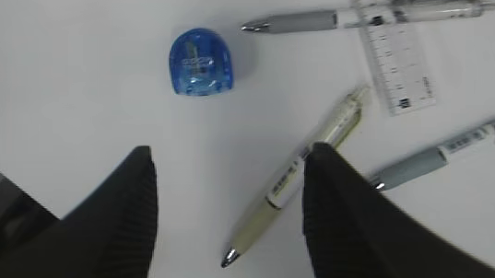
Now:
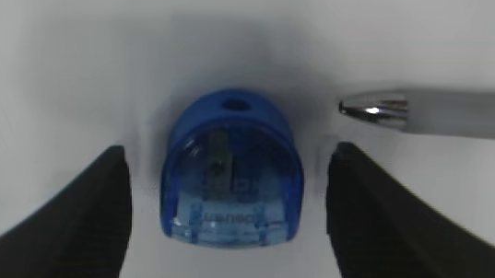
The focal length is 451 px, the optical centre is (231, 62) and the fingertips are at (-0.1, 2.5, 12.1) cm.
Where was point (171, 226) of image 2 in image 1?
[178, 89]
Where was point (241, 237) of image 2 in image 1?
[209, 89]
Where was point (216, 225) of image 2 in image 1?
[197, 83]
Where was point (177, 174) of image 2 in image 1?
[176, 62]
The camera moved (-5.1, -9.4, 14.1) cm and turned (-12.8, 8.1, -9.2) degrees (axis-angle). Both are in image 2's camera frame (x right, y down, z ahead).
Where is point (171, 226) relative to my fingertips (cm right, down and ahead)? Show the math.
Match in image 1: (178, 89)
Lens distortion: small
Corrected for the turn = (178, 89) rotated by (12.8, -8.1, 9.2) degrees = (115, -27)
Disparity in y = -27 − 226 = -253 px
Pixels from centre = -27 − 62 = -89 px
Depth = (focal length × move down − pixels from centre × move ahead) ÷ disparity = (451 × (-9.4) − (-89) × 14.1) ÷ (-253) = (-4239.4 − (-1254.9)) ÷ (-253) = -2984.5 ÷ (-253) = 11.8 cm
Right of the camera = (x − centre x) × depth ÷ focal length = (171 − 231) × 11.8 ÷ 451 = -1.6 cm
Down from the camera = (y − centre y) × depth ÷ focal length = (226 − 62) × 11.8 ÷ 451 = 4.3 cm
Offset = (right, down, depth) − fingertips = (-1.6, 4.3, 11.8) − (-0.1, 2.5, 12.1) = (-1.5, 1.8, -0.3) cm
Between the fingers? maybe
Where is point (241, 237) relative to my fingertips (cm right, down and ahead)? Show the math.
Match in image 1: (209, 89)
Lens distortion: small
Corrected for the turn = (209, 89) rotated by (12.8, -8.1, 9.2) degrees = (148, -22)
Disparity in y = -22 − 237 = -259 px
Pixels from centre = -22 − 62 = -84 px
Depth = (focal length × move down − pixels from centre × move ahead) ÷ disparity = (451 × (-9.4) − (-84) × 14.1) ÷ (-259) = (-4239.4 − (-1184.4)) ÷ (-259) = -3055 ÷ (-259) = 11.8 cm
Right of the camera = (x − centre x) × depth ÷ focal length = (241 − 231) × 11.8 ÷ 451 = 0.3 cm
Down from the camera = (y − centre y) × depth ÷ focal length = (237 − 62) × 11.8 ÷ 451 = 4.6 cm
Offset = (right, down, depth) − fingertips = (0.3, 4.6, 11.8) − (-0.1, 2.5, 12.1) = (0.4, 2.1, -0.3) cm
Between the fingers? maybe
